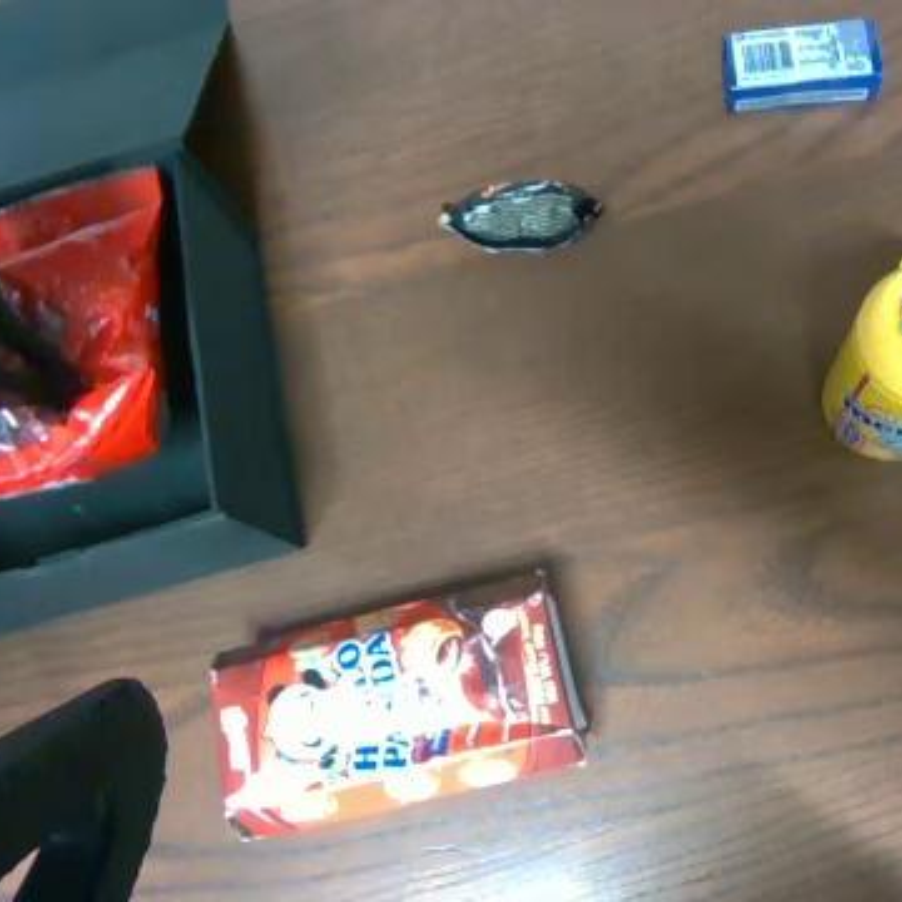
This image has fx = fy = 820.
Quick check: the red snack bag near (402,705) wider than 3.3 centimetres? yes
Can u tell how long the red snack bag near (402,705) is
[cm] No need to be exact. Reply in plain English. I'd say 14 centimetres.
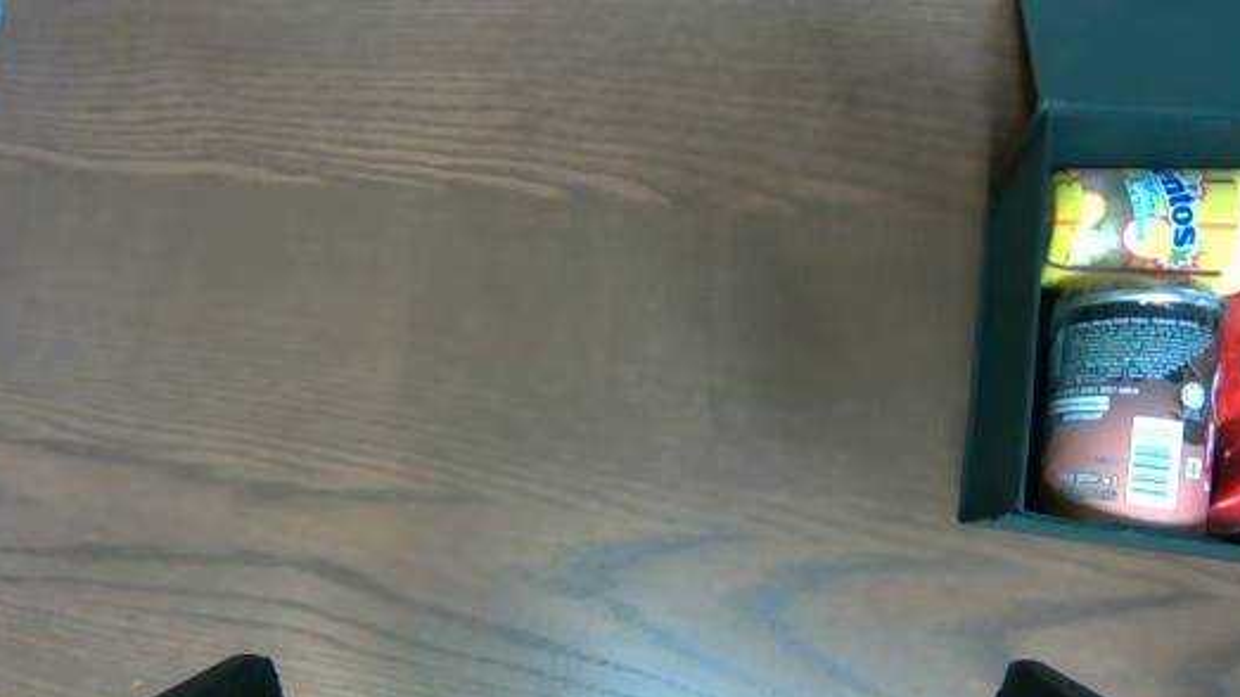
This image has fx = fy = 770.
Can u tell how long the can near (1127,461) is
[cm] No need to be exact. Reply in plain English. I'd say 10 centimetres.
